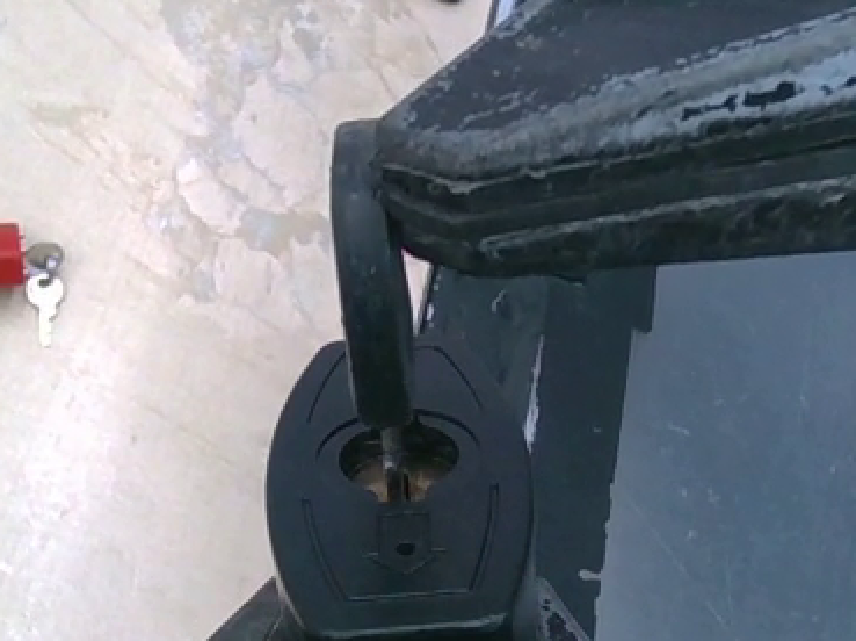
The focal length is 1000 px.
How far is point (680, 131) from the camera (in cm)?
7.3
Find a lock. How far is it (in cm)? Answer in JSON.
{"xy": [402, 523], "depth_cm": 10.2}
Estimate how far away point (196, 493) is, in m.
0.430
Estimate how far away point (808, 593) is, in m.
0.520
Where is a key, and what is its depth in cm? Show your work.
Pixel: (374, 314)
Endpoints: (354, 121), (388, 428)
Size in pixels = √((388 - 354)² + (428 - 121)²) = 309 px
Actual size ≈ 3.0 cm
Distance = focal length × actual size / size in pixels = 1000 × 3.0 / 309 = 9.7 cm
